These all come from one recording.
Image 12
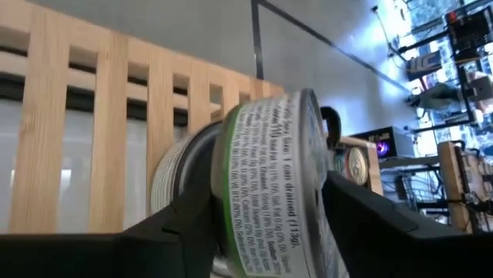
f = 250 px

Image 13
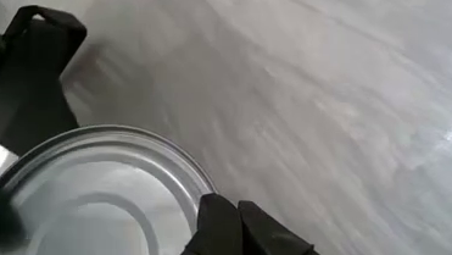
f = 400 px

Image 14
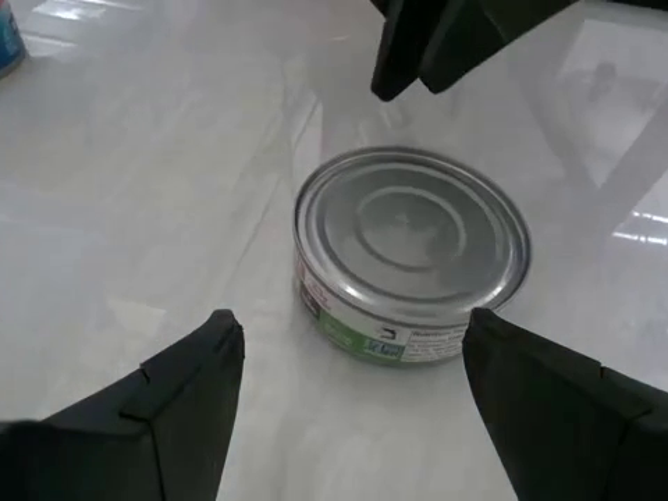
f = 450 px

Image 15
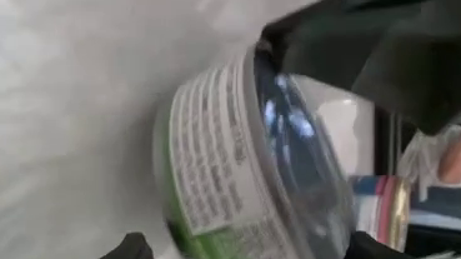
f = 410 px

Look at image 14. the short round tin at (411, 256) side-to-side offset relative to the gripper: Right by 1 in.
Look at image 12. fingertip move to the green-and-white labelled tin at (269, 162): Left by 0 in / up by 1 in / back by 1 in.
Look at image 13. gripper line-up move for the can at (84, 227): Left by 2 in / down by 0 in.
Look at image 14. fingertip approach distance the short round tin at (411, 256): 2 in.
